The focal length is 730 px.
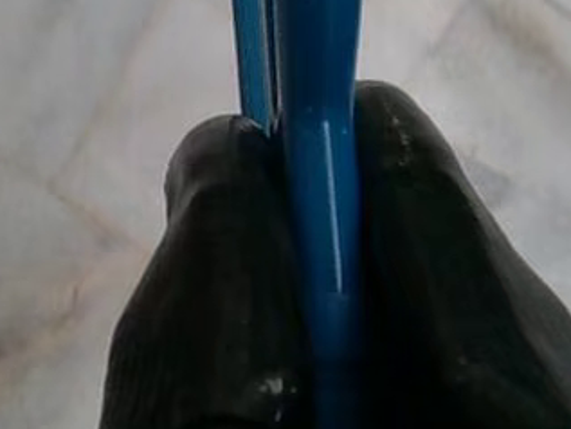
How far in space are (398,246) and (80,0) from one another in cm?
74.7

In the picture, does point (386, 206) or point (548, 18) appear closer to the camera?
point (386, 206)

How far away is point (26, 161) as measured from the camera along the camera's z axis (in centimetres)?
68.7

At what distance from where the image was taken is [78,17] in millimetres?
734

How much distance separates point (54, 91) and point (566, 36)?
537 mm

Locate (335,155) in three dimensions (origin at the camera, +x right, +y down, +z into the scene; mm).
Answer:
(5, -6, 71)

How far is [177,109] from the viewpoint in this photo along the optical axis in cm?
71.5

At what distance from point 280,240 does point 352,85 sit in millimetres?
17

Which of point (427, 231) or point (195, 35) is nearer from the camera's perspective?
point (427, 231)

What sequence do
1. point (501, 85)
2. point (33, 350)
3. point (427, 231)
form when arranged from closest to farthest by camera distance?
point (427, 231) < point (33, 350) < point (501, 85)

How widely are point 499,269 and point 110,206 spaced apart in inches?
25.42

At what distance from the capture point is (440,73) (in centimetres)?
76.0

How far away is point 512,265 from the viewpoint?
0.066 m

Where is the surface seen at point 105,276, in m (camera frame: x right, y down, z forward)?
(-0.167, 0.057, 0.664)

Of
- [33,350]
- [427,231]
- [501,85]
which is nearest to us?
[427,231]

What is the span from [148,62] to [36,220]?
197mm

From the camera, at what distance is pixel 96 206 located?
682 millimetres

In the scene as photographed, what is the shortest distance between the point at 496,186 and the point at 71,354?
1.421 ft

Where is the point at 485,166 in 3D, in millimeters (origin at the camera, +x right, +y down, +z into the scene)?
(194, -48, 737)

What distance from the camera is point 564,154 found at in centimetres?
75.0

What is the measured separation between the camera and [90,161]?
0.693 metres

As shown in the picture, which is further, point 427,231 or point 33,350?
point 33,350

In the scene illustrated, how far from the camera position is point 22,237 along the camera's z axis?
26.26 inches
